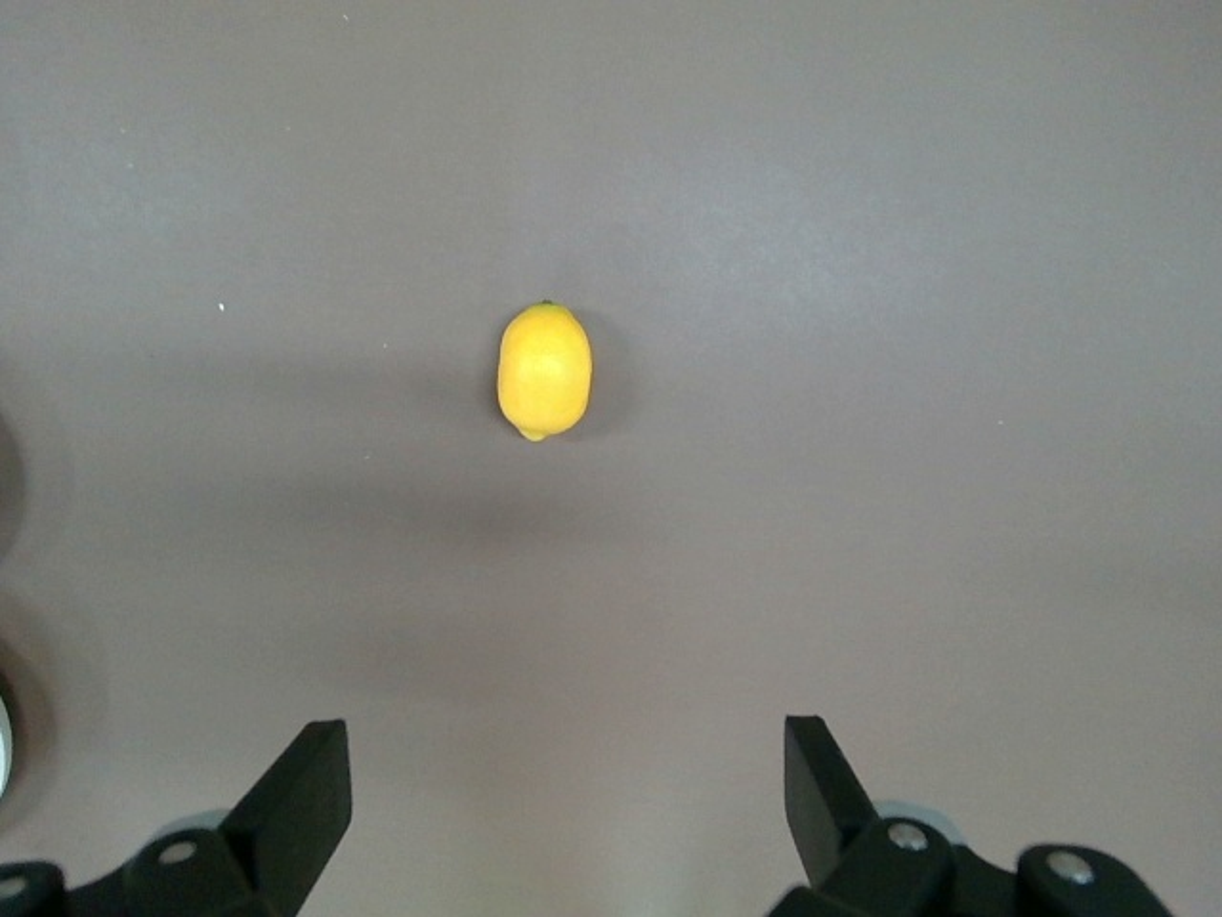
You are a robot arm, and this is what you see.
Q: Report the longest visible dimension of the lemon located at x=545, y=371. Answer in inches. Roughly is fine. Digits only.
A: 3
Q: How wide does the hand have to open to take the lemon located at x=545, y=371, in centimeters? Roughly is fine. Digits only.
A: 6
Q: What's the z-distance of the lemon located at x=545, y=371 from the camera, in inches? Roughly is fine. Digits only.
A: 18
